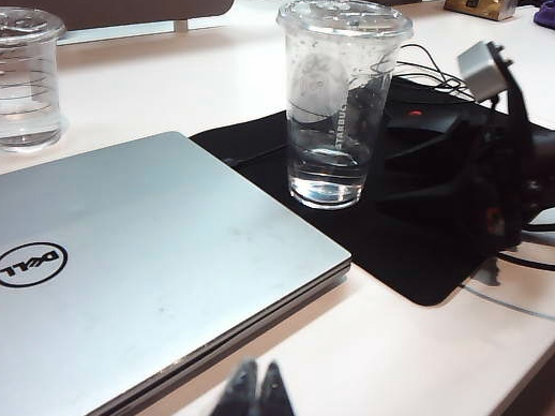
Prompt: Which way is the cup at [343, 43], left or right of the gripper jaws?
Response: Right

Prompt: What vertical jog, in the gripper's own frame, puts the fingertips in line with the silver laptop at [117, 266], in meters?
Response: Down: 0.106 m

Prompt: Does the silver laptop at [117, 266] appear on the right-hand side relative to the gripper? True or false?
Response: False

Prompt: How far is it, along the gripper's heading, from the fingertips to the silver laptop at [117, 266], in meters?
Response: 0.168 m

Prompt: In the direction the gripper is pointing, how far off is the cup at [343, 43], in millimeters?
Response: 244 mm

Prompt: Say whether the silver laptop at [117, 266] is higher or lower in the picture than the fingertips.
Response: Higher

